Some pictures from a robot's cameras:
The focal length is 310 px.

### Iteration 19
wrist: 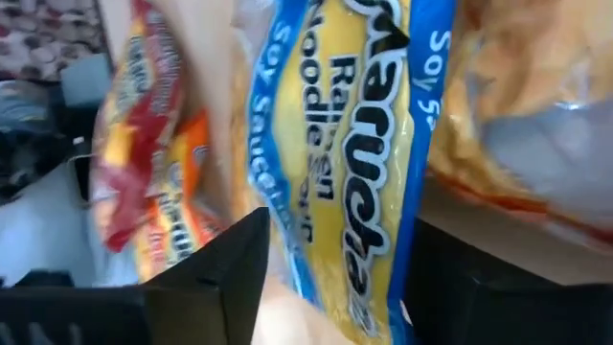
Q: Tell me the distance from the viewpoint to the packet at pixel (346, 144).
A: The packet at pixel (346, 144) sits about 80 millimeters away.
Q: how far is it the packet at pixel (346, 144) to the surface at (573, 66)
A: It's about 60 millimeters.

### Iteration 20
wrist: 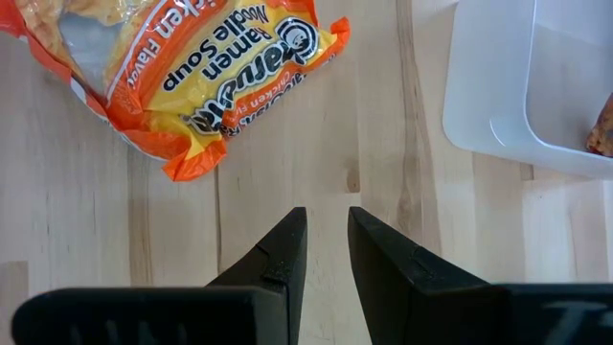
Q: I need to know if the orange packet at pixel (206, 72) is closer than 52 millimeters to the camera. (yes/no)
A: No
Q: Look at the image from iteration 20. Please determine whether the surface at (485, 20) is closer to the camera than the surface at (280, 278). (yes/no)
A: No
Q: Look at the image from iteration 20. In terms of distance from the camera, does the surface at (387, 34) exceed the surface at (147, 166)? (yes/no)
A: Yes
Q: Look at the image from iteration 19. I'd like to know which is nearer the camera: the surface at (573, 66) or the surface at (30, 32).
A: The surface at (573, 66) sits closer.
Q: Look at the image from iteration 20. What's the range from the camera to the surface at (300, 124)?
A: I'd say 185 millimeters.
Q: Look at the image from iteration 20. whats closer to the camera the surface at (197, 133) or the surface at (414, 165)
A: The surface at (197, 133) is closest.
